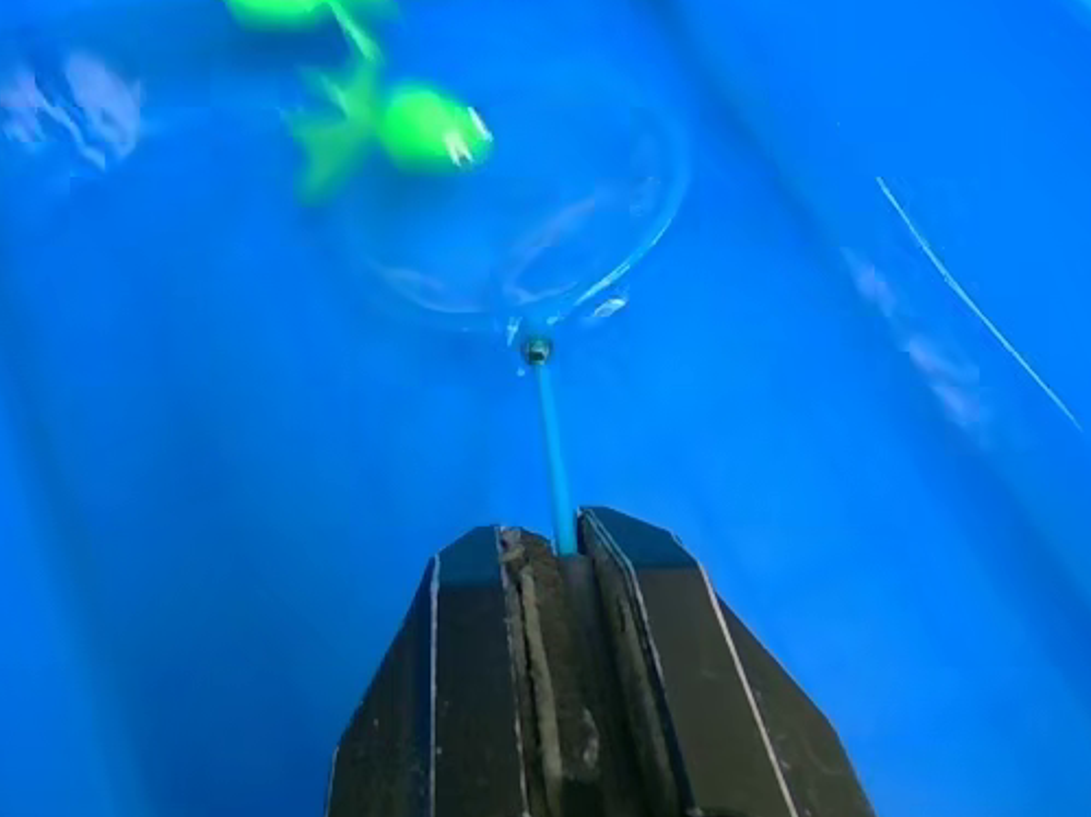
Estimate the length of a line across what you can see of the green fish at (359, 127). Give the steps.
Actual span: about 3.5 cm
Endpoints: (298, 140), (467, 105)
Apparent span = sqrt((467 - 298)^2 + (140 - 105)^2) = 173 px
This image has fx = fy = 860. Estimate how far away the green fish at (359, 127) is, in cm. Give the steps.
Distance = focal length * actual span / apparent span = 860 * 3.5 / 173 = 17.4 cm
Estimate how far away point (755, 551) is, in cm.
15.0
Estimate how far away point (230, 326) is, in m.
0.160
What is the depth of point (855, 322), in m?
0.166
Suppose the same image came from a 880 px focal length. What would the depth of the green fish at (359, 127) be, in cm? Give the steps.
Distance = focal length * actual span / apparent span = 880 * 3.5 / 173 = 17.8 cm
